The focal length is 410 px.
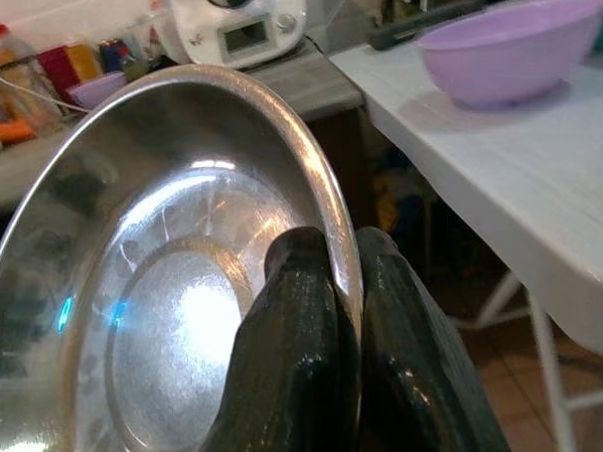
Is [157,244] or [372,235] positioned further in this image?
[157,244]

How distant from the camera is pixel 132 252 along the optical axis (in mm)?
170

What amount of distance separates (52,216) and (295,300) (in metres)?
0.138

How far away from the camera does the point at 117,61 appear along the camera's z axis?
103.9 cm

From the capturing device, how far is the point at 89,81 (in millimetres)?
1043

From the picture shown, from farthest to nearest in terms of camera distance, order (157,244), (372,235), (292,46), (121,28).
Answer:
1. (121,28)
2. (292,46)
3. (157,244)
4. (372,235)

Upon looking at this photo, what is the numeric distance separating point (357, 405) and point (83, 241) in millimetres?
146

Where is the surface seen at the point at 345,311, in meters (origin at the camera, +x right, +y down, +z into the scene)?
(0.008, 0.015, 0.071)

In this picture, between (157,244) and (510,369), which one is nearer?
(157,244)

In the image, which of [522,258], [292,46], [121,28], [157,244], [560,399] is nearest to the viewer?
[157,244]

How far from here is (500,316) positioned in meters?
0.861

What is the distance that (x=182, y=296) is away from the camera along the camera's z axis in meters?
0.149

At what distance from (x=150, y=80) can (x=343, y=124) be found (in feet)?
1.471

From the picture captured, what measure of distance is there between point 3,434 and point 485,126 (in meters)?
0.372

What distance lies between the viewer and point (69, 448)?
15.4cm

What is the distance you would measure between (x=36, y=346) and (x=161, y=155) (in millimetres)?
93

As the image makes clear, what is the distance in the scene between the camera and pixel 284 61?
854 millimetres

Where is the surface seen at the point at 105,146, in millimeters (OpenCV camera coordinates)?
(-73, -30, 151)

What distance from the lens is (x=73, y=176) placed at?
0.514ft

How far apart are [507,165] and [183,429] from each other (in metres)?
0.264

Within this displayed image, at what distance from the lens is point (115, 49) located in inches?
40.59

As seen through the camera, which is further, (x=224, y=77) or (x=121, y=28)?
(x=121, y=28)

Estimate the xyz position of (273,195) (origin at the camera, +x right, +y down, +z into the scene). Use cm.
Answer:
(-0.9, -1.0, 13.5)
